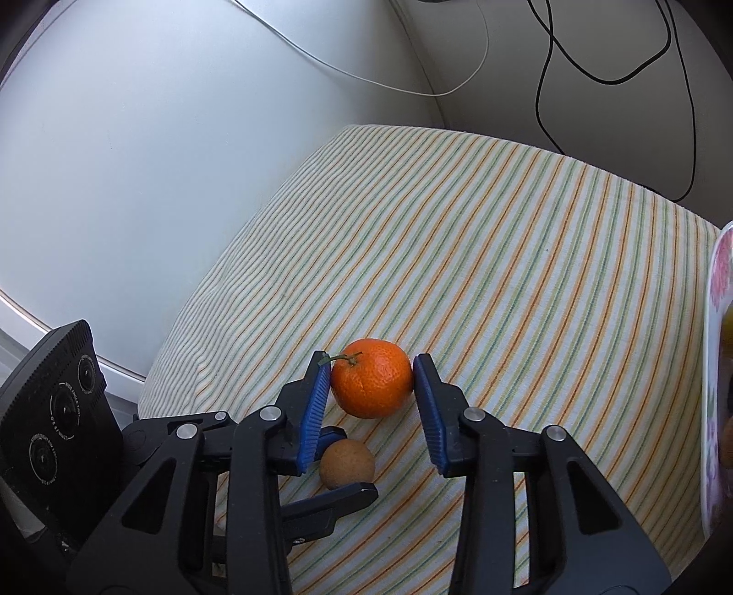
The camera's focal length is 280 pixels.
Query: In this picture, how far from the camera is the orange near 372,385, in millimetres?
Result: 106
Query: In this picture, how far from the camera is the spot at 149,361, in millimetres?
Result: 244
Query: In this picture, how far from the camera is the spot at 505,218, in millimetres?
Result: 137
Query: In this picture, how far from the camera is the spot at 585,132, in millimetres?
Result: 238
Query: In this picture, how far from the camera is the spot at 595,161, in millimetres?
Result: 260
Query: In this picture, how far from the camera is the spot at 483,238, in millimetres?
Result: 138
